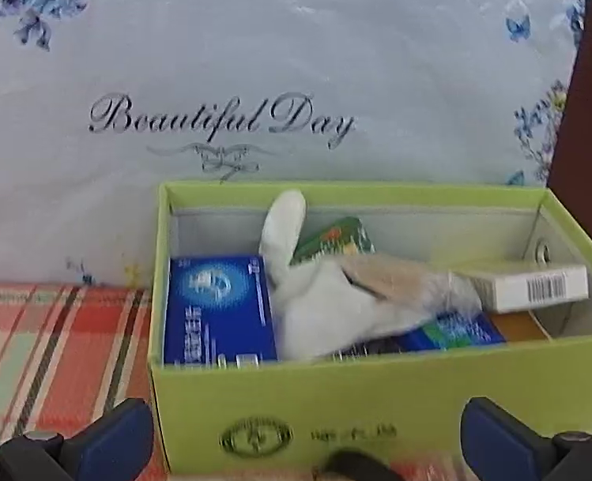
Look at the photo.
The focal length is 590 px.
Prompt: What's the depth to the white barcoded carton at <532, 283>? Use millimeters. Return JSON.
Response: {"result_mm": 325}

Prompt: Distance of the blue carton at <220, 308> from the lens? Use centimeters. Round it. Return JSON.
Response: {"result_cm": 31}

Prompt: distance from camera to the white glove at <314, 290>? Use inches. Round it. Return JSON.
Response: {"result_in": 13}

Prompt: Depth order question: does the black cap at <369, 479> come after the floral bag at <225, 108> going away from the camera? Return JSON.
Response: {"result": false}

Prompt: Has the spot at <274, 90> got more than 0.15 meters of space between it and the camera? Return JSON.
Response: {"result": true}

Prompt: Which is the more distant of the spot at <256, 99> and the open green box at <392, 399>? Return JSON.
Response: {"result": "spot at <256, 99>"}

